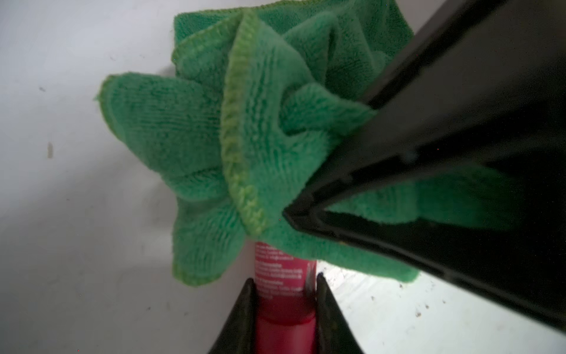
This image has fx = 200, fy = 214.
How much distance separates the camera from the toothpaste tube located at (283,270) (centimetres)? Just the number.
8.3
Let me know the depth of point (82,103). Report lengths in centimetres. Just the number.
10.4
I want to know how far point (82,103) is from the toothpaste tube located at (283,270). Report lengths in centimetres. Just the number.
13.0
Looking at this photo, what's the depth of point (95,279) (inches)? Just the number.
3.8
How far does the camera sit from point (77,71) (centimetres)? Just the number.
10.6
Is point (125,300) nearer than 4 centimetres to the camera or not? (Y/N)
N
